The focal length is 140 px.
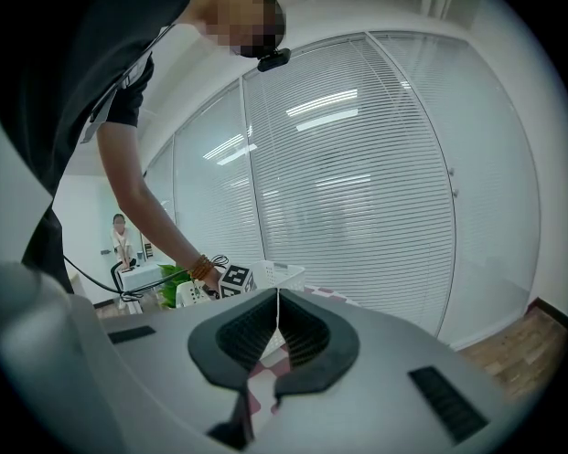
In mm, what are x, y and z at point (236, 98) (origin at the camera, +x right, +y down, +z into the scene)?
(-396, -1084, 859)

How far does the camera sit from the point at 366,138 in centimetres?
56.4

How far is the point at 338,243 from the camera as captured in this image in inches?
26.86

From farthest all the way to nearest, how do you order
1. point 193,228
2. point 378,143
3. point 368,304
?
point 193,228 > point 368,304 > point 378,143

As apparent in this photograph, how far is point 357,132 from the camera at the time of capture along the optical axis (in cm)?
57.8

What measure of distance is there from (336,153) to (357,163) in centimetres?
12.0

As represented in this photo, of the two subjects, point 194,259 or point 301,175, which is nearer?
point 194,259

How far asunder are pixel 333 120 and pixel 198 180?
3.763ft

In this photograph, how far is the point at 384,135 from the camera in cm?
52.3

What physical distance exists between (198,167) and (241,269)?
3.974 feet

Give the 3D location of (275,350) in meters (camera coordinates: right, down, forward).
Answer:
(-0.022, 0.360, 0.325)

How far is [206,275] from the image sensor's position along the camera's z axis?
29.8 centimetres

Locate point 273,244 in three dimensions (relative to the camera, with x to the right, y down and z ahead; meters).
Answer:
(-0.062, 0.106, 0.837)

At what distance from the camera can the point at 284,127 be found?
73.5 centimetres

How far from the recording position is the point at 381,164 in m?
0.55

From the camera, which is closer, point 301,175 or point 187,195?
point 301,175

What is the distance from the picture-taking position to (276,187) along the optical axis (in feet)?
2.61

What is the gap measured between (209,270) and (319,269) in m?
0.59

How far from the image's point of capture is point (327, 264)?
2.343ft

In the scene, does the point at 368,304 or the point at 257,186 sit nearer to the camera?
the point at 368,304

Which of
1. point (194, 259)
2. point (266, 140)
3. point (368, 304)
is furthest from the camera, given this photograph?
point (266, 140)

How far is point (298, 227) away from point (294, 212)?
0.09 meters

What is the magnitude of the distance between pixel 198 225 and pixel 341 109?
1.38 m
